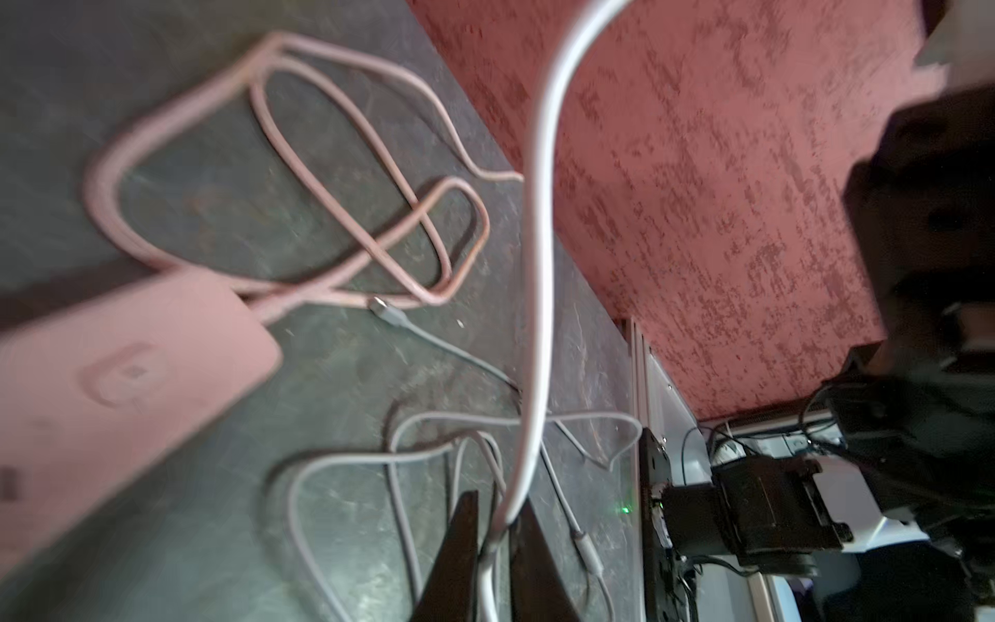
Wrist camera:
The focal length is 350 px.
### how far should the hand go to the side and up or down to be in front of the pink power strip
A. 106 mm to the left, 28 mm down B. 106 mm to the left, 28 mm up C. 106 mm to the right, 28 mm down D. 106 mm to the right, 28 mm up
B

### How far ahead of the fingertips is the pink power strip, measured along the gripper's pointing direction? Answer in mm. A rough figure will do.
18 mm.

